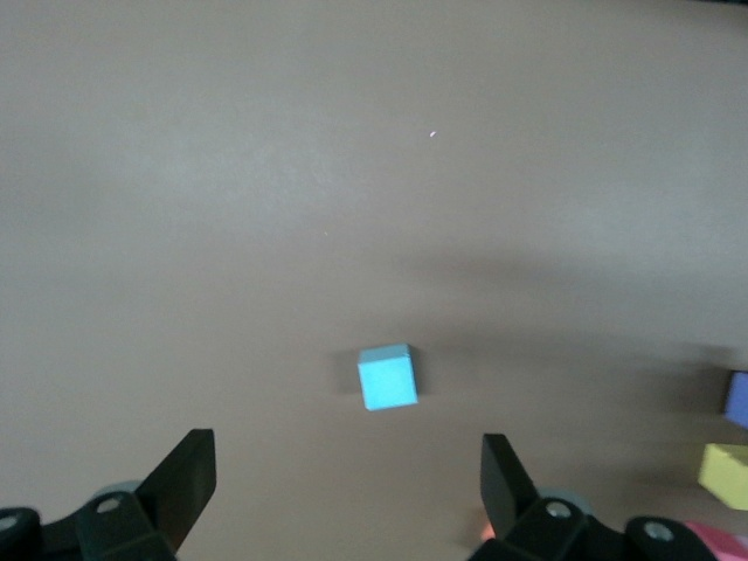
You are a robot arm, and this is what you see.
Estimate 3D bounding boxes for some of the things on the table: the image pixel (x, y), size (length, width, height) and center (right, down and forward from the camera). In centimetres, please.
- light blue cube: [387, 375]; [6.8, 6.5, 5.8]; [1.7, 11.7, 57.5] cm

